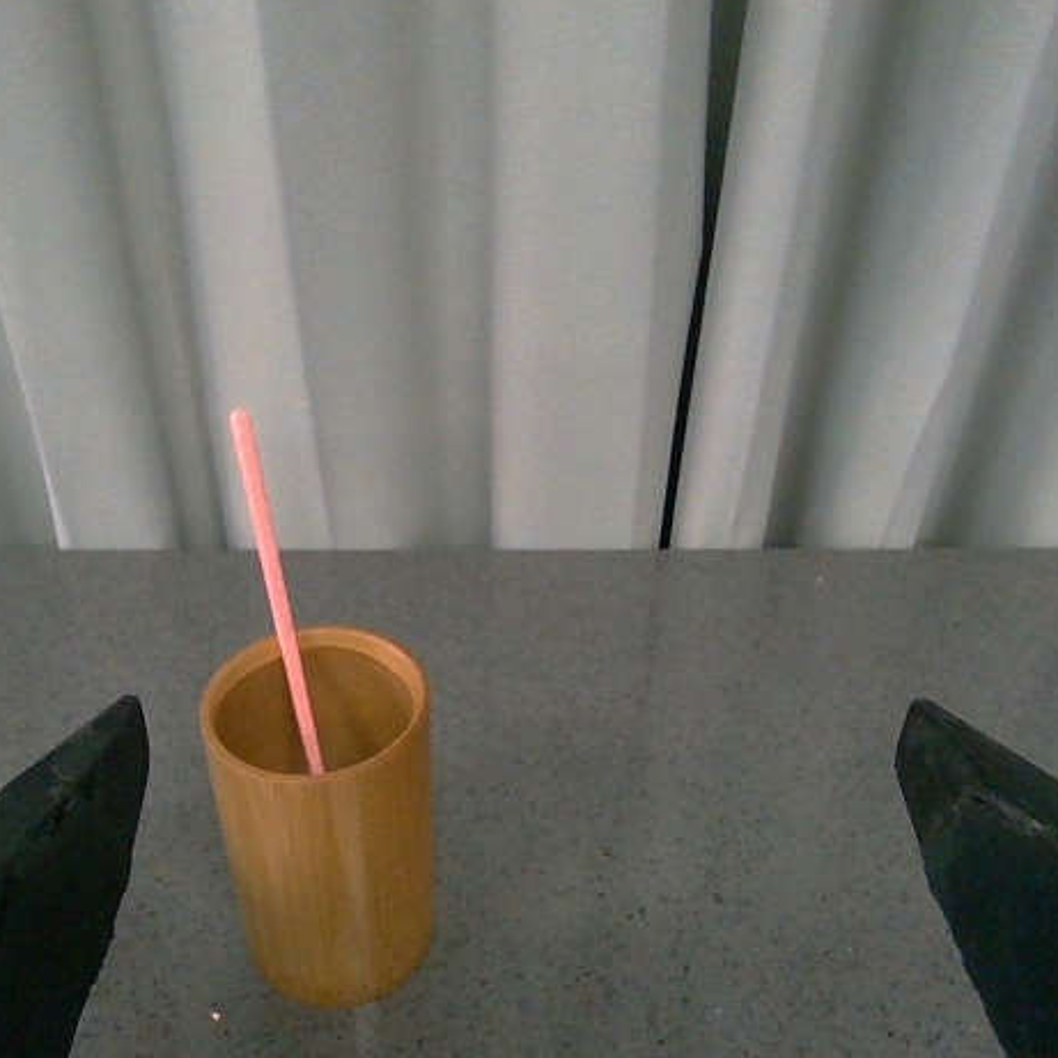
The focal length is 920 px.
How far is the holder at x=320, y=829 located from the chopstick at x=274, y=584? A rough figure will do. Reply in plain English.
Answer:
About 0.09 m, straight-line.
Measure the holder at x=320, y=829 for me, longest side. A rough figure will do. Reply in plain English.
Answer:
Around 0.15 m long.
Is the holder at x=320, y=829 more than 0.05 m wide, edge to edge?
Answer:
Yes.
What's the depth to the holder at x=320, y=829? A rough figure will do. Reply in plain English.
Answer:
I'd estimate 0.30 m.
